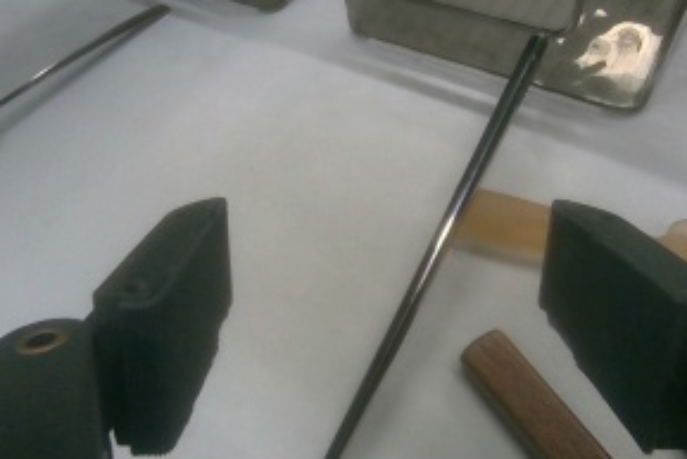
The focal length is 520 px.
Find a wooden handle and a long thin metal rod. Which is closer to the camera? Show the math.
Wooden handle: pixel (517, 391), depth ≈ 14.9 cm
Long thin metal rod: pixel (524, 72), depth ≈ 20.8 cm
Compare the depths: 14.9 < 20.8
Closer: wooden handle
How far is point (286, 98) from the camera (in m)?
0.26
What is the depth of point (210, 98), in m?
0.27
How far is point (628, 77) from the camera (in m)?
0.20
